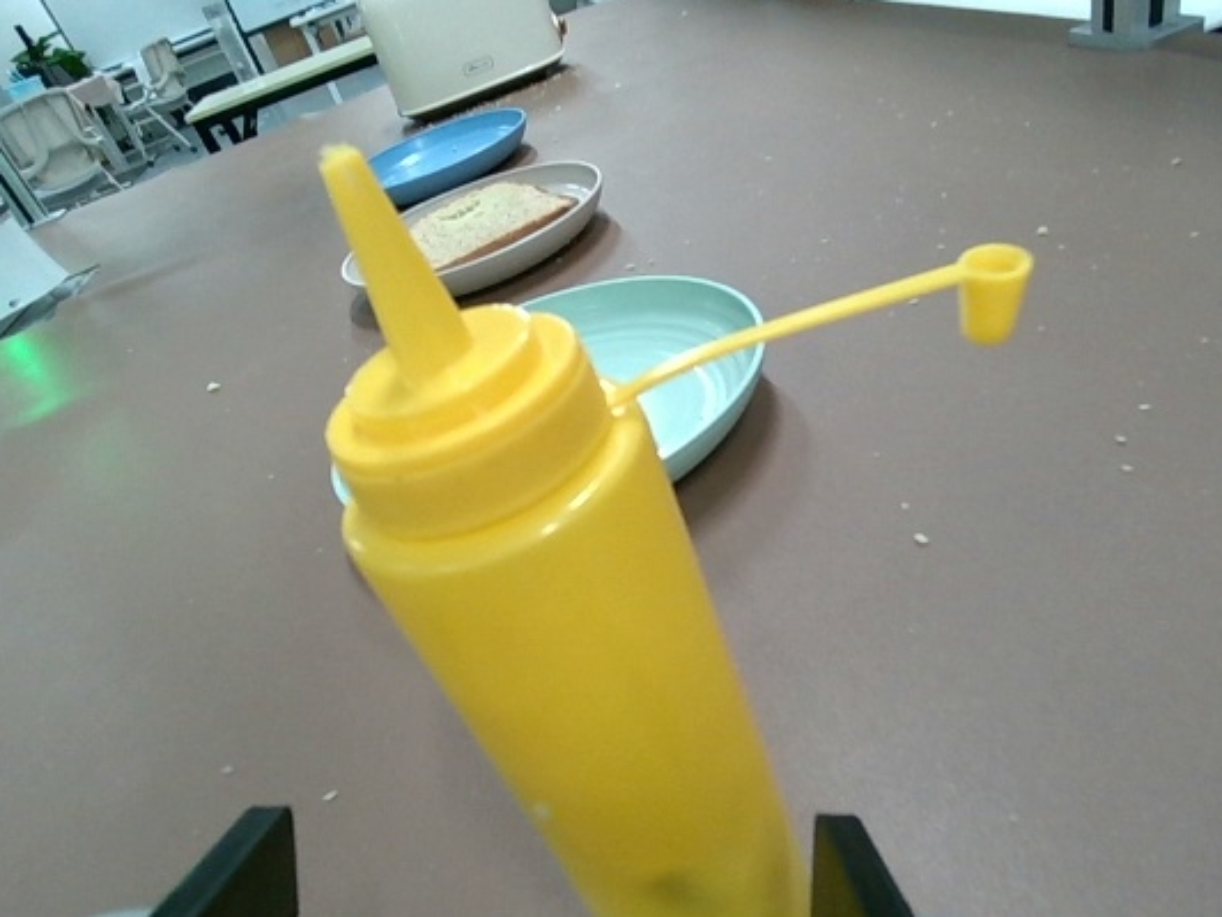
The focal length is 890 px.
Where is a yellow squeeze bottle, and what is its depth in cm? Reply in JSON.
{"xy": [515, 529], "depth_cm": 10.9}
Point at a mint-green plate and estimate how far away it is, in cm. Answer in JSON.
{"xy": [632, 322], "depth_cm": 44.9}
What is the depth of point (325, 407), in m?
0.514
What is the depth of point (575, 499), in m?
0.111
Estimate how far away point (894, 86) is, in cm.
67.6
